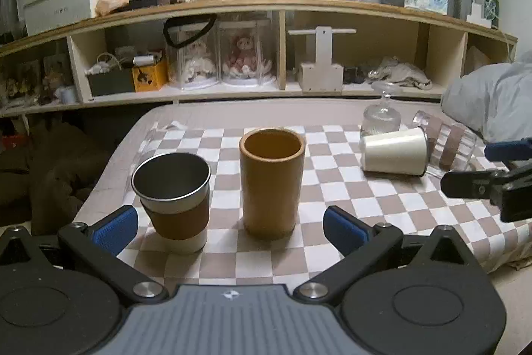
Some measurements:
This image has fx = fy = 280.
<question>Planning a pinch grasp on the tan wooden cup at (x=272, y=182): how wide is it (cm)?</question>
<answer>I'd put it at 6.6 centimetres.</answer>
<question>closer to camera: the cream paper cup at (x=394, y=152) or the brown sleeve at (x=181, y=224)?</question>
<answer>The nearer one is the brown sleeve.</answer>
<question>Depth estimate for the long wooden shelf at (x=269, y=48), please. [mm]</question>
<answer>Maybe 869 millimetres.</answer>
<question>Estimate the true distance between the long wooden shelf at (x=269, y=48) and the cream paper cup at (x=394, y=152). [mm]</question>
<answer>Approximately 594 millimetres.</answer>
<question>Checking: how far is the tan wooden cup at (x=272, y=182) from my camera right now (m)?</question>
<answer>0.286 metres or so.</answer>
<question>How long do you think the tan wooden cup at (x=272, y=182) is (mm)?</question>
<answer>135 millimetres or so.</answer>
